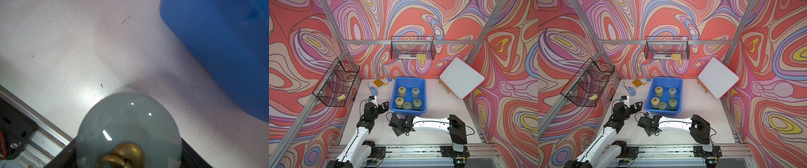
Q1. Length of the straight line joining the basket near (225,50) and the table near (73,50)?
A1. 21.3 cm.

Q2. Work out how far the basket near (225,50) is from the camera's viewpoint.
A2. 10.5 cm.

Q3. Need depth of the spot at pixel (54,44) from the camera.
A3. 16.0 cm.

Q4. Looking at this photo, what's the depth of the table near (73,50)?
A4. 16.1 cm.

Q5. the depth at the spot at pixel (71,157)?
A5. 6.9 cm.

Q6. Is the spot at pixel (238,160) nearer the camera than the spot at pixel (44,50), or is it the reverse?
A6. The spot at pixel (44,50).

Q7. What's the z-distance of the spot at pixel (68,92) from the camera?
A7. 16.6 cm.

